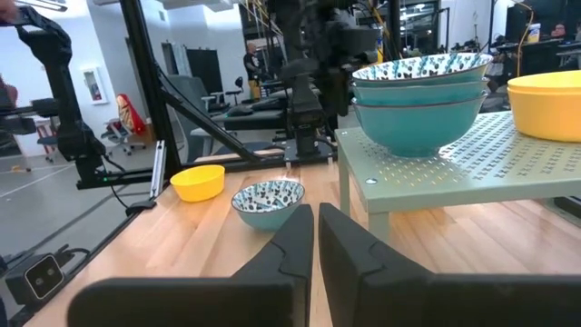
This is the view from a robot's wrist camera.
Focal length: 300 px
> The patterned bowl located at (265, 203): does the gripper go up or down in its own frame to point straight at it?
Go down.
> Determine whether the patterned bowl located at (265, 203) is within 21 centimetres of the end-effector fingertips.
No
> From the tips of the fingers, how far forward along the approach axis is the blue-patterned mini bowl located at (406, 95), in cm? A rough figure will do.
It's 14 centimetres.
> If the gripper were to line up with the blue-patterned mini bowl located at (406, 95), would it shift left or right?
My answer: right.
